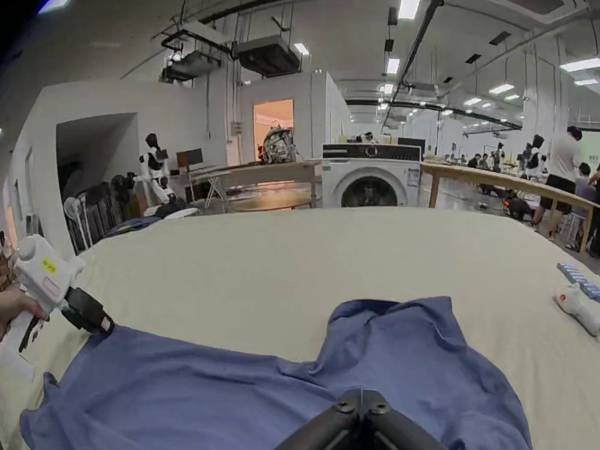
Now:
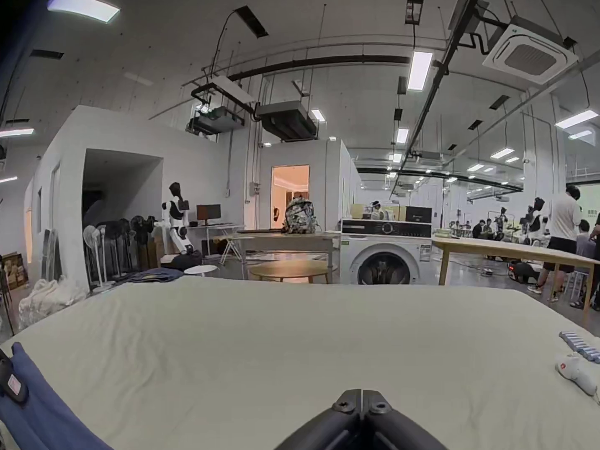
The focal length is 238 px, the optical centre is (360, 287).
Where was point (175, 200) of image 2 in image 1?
[153, 151]
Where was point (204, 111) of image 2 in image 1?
[177, 58]
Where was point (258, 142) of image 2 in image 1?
[237, 81]
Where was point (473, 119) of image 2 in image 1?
[471, 53]
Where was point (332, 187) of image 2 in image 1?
[318, 119]
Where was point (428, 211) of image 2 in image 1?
[421, 143]
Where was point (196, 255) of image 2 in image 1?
[179, 203]
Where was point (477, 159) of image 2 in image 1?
[474, 93]
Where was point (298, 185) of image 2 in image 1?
[282, 120]
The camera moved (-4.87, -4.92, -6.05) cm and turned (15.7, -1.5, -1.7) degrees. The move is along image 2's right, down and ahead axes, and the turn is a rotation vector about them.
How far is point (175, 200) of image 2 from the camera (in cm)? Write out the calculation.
Same point in image 1: (153, 151)
Lens distortion: too large to triangulate
Depth by eye ≈ 286.4 cm
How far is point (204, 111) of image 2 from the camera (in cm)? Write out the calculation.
Same point in image 1: (177, 58)
Lens distortion: too large to triangulate
Depth by eye ≈ 370.3 cm
